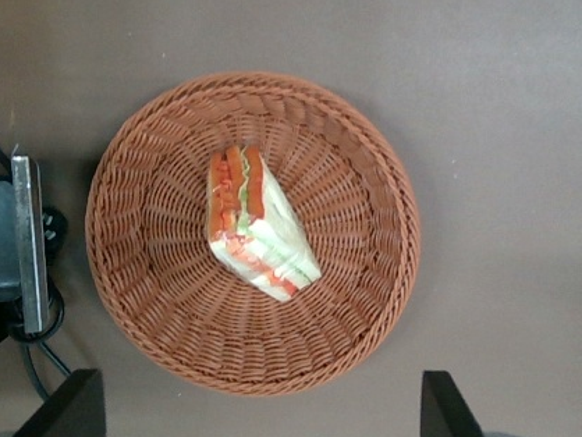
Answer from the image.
Checking: how far is the sandwich located at <259, 224> from my camera right now? Use centimetres. Roughly is fine. Answer: roughly 39cm
i need the depth for the basket located at <142, 280>
Use centimetres. Roughly is fine. Answer: roughly 52cm
How far back from the lens is the surface at <435, 209>? Use centimetres. Roughly is fine. Answer: roughly 51cm
Judging from the image, how far is the basket located at <142, 280> from the sandwich located at <259, 224>? Use centimetres. Roughly is fine. Answer: roughly 19cm
In this image, which is closer: the surface at <468, 127> or the surface at <29, 363>? Answer: the surface at <468, 127>
I'd like the distance from the camera to the surface at <95, 253>. Use centimetres. Roughly is fine. Answer: roughly 48cm
